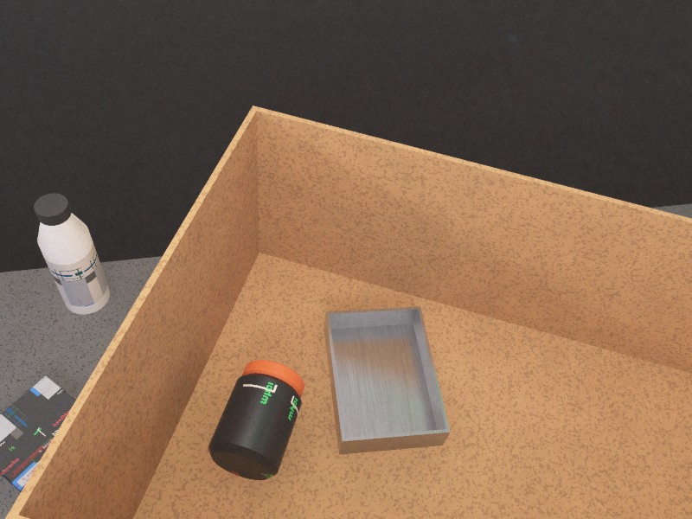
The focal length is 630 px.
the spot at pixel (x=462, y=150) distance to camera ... 108.5cm
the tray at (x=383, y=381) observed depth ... 67.6cm
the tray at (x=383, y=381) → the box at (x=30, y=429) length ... 34.6cm
